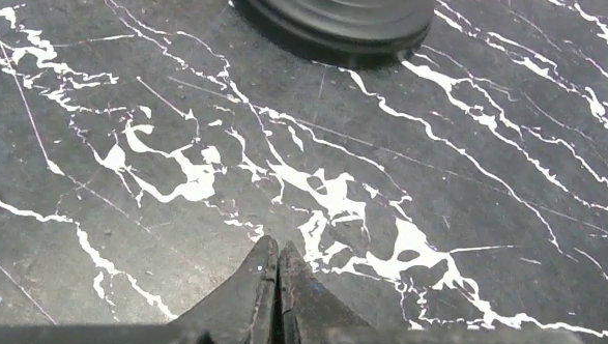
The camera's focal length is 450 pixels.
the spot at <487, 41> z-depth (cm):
26
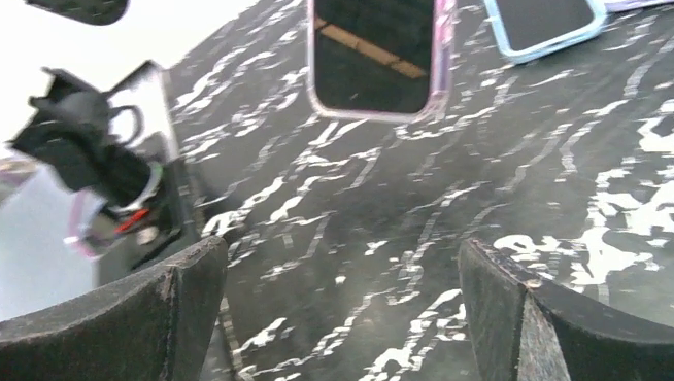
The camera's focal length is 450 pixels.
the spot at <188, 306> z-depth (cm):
11
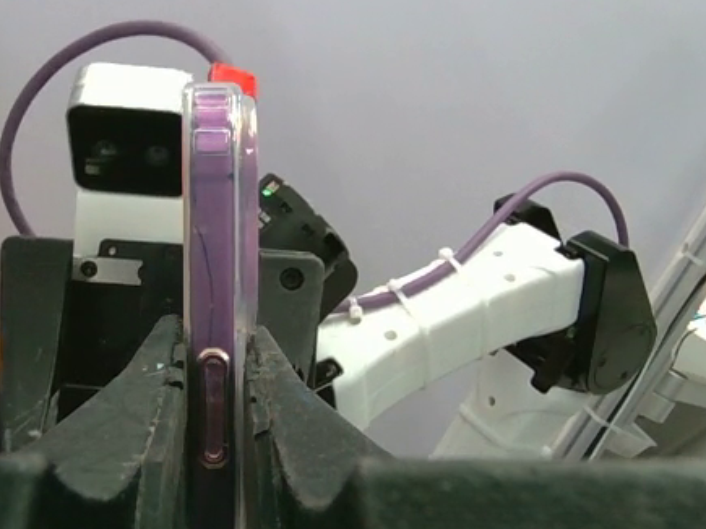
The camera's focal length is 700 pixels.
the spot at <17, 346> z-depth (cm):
20
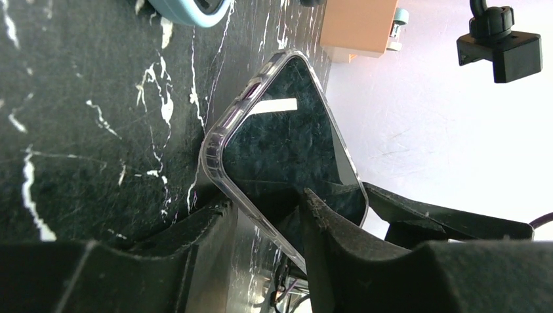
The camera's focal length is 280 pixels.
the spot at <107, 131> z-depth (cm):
6
